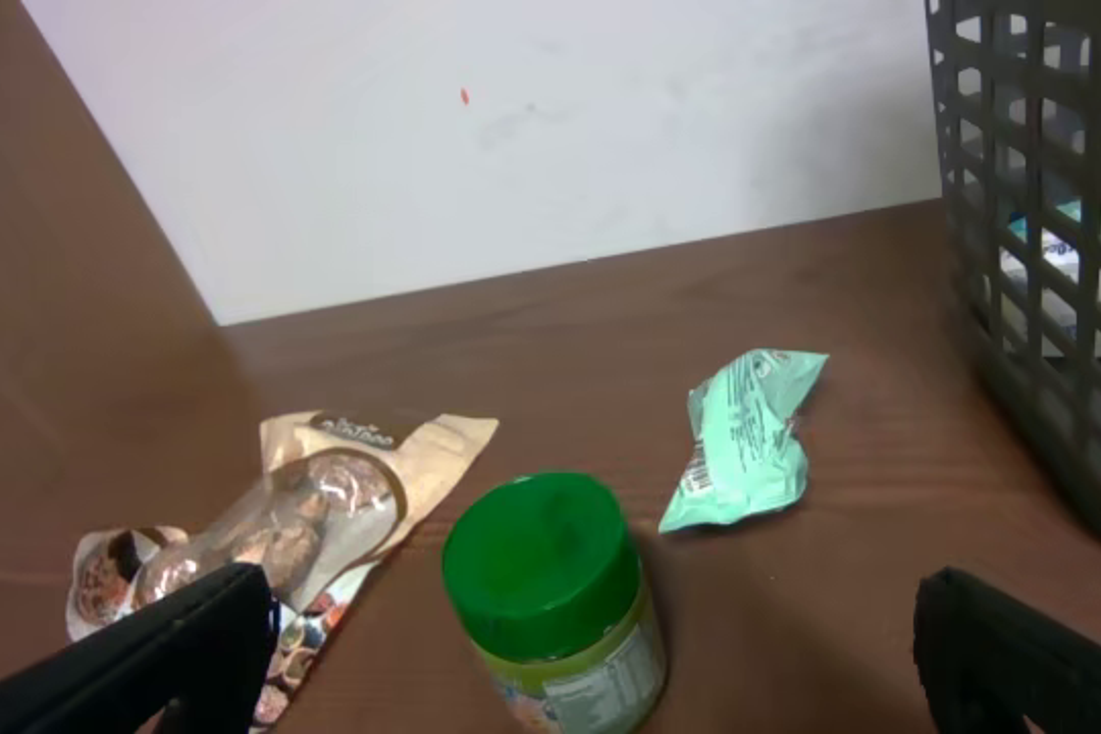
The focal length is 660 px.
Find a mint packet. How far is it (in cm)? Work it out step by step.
Pixel: (743, 476)
Endpoints: (695, 435), (803, 453)
Span in pixels = √((803 - 695)² + (453 - 435)²) = 109 px
True span ≈ 4.9 cm
Depth = focal length × true span / span in pixels = 660 × 4.9 / 109 = 29.7 cm
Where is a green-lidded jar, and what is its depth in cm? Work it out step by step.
Pixel: (543, 580)
Endpoints: (473, 642), (643, 579)
Span in pixels = √((643 - 473)² + (642 - 579)²) = 181 px
True span ≈ 6.0 cm
Depth = focal length × true span / span in pixels = 660 × 6.0 / 181 = 21.9 cm
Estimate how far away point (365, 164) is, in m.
0.610
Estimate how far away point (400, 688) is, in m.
0.289
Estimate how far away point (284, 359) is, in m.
0.616
